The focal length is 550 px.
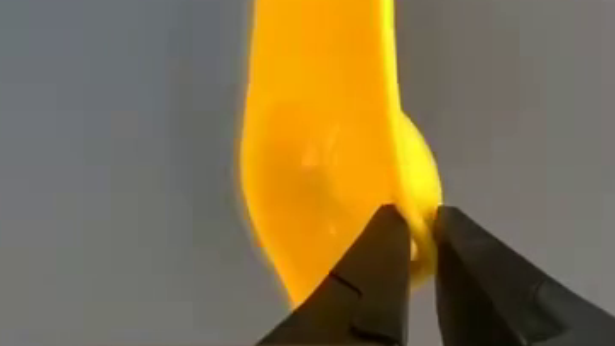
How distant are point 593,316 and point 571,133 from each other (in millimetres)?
78

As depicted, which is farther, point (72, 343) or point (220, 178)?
point (72, 343)

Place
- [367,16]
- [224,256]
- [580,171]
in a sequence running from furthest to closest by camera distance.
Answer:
[224,256] → [580,171] → [367,16]

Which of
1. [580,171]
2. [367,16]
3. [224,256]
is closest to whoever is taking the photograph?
[367,16]

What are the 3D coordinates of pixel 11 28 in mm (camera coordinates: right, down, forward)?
(-70, -35, 142)

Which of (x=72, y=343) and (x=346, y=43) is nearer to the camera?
(x=346, y=43)

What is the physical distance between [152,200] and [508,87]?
0.308 feet

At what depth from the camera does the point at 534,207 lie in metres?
0.14

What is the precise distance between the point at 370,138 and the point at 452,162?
3.3cm

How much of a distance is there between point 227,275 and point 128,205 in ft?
0.10

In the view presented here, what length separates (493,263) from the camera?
7.9 cm

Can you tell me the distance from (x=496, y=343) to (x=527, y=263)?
16 mm

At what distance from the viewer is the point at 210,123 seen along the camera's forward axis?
0.468ft

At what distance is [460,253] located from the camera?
83 mm

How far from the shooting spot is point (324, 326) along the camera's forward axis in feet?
0.21

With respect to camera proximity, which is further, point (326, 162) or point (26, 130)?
point (26, 130)

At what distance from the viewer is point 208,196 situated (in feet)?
0.49

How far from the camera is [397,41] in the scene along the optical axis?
129mm

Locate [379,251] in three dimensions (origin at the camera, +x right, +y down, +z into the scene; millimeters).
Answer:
(11, 12, 84)

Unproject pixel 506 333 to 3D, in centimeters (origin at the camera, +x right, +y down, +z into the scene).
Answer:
(2.3, 1.8, 6.3)

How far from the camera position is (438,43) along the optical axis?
0.421 ft

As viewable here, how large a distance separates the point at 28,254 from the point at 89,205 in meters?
0.02

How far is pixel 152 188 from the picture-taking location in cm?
15.0
